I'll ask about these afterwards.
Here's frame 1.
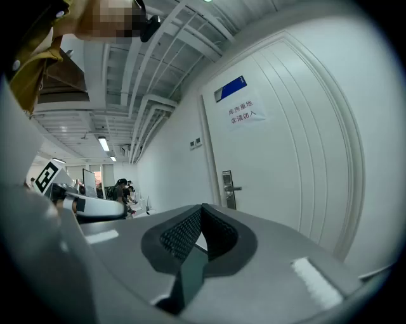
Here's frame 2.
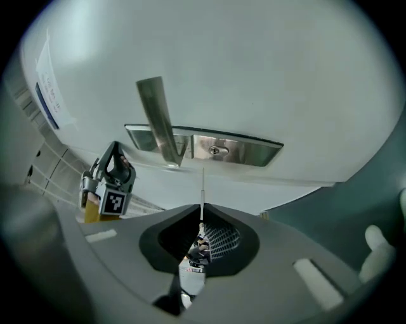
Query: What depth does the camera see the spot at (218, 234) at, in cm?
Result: It's about 7.9 cm away.
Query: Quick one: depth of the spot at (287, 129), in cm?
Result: Somewhere near 11.4 cm.
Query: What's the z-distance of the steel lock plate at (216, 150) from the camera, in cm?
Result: 16.5 cm from the camera.
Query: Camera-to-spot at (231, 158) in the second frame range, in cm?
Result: Approximately 17.6 cm.
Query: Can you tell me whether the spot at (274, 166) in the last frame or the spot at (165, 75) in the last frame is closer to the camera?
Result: The spot at (165, 75) in the last frame is nearer the lens.
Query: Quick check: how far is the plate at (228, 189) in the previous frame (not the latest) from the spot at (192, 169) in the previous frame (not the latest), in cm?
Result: approx 54.9 cm
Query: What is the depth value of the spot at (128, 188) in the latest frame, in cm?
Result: Estimated at 20.0 cm.
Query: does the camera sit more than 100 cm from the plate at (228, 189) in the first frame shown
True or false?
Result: False.
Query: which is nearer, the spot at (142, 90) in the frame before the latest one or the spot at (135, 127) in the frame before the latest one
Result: It's the spot at (142, 90) in the frame before the latest one.
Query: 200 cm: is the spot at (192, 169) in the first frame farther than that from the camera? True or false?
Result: False.
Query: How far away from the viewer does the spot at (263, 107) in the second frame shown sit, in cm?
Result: Roughly 10.0 cm from the viewpoint.
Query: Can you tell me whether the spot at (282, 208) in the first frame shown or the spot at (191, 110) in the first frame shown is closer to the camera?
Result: The spot at (282, 208) in the first frame shown is closest.
